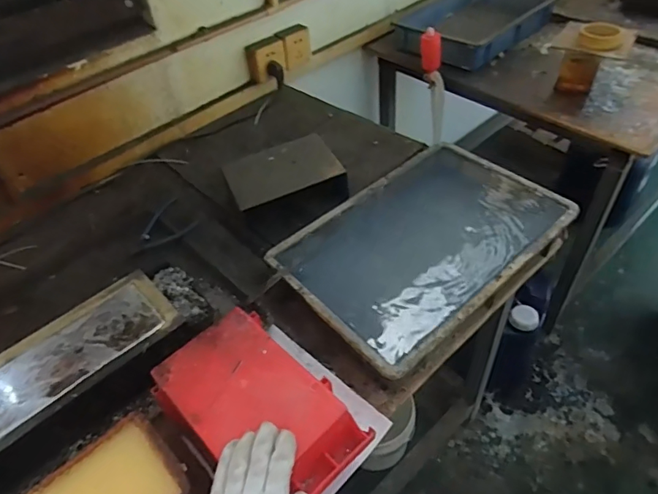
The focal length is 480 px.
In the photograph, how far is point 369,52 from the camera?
1.51 meters

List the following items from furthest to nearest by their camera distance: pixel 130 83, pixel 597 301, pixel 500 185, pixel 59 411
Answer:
1. pixel 597 301
2. pixel 130 83
3. pixel 500 185
4. pixel 59 411

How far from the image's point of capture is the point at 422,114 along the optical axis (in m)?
1.83

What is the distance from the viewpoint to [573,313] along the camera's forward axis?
5.548 feet

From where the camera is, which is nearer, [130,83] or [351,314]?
[351,314]

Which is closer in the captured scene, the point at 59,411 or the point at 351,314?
the point at 59,411

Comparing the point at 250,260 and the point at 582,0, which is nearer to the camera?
the point at 250,260

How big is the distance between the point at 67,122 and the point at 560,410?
154.4 centimetres

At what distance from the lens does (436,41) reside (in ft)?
4.16

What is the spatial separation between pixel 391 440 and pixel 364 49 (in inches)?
45.13

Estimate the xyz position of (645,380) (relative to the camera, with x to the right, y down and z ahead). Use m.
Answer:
(1.018, 0.429, 1.546)

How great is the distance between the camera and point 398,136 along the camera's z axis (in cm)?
109.6

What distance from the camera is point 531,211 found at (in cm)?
81.1

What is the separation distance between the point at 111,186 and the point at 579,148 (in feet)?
5.24

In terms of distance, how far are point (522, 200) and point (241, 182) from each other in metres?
0.51

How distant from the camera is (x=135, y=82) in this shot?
3.497 ft

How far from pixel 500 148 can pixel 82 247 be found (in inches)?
82.40

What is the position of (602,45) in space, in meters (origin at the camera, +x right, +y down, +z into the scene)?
(0.632, -0.465, 1.109)

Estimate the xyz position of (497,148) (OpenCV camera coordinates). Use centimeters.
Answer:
(85.7, -50.4, 244.9)

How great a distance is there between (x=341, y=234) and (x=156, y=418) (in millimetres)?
394

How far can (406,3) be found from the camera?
1.52 meters

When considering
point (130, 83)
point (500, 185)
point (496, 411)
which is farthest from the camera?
point (496, 411)

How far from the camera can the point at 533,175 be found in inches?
92.00
